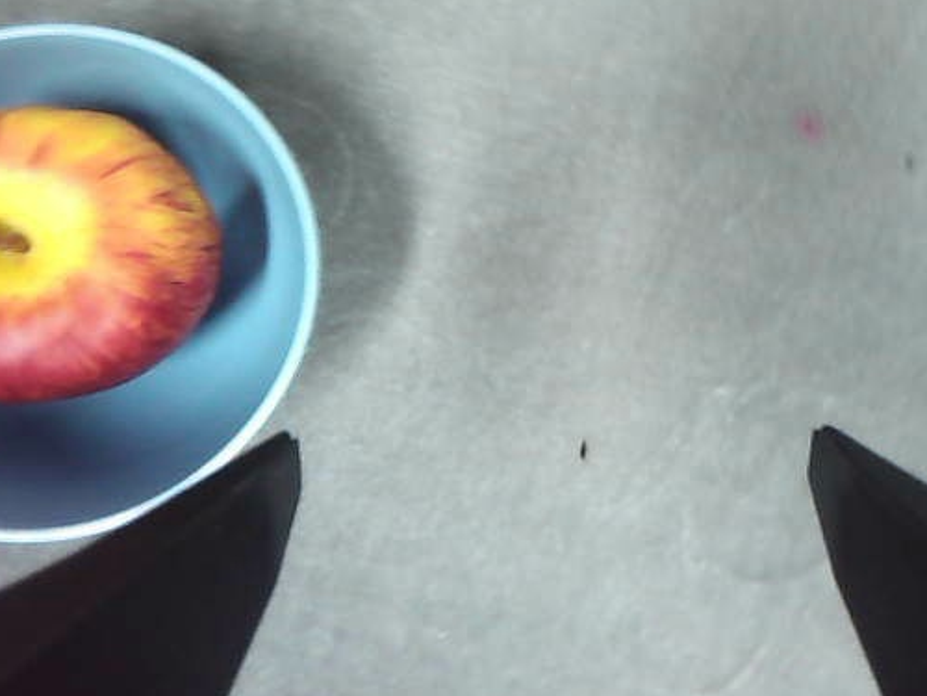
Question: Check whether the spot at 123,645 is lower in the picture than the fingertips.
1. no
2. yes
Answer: 2

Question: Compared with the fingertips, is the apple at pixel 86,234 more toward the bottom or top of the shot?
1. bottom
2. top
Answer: 2

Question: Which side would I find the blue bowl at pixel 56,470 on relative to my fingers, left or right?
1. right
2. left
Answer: 2

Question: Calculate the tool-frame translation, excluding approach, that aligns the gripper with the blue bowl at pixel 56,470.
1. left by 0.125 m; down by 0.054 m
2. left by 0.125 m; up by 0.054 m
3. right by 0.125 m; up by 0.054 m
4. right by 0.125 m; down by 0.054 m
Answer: 1

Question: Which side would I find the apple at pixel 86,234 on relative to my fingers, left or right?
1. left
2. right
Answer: 1

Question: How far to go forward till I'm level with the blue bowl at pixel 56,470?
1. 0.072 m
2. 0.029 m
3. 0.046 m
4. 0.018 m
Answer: 1

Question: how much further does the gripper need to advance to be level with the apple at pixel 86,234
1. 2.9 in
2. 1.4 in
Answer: 1

